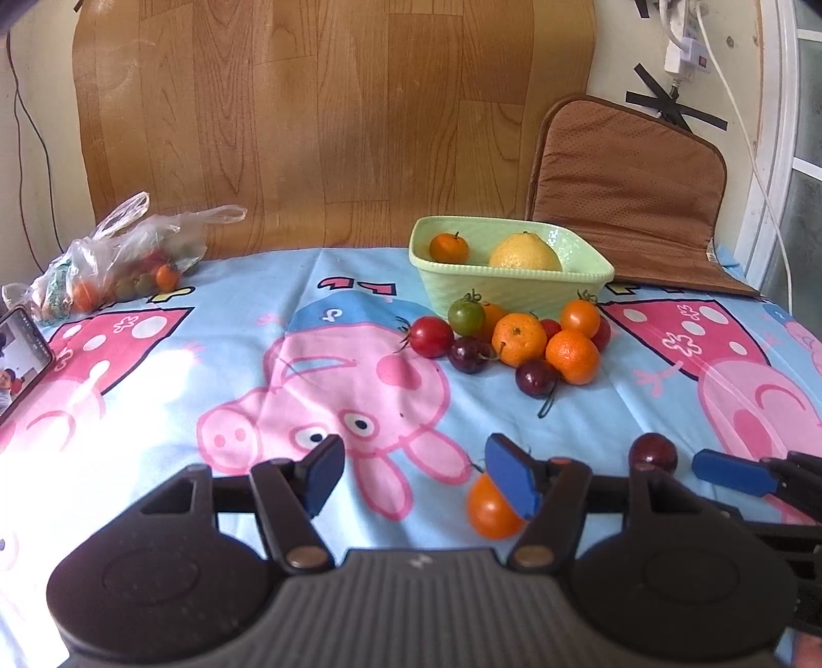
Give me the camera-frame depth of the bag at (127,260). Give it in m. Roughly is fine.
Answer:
~0.33 meters.
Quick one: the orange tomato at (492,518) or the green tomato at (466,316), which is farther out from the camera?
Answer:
The green tomato.
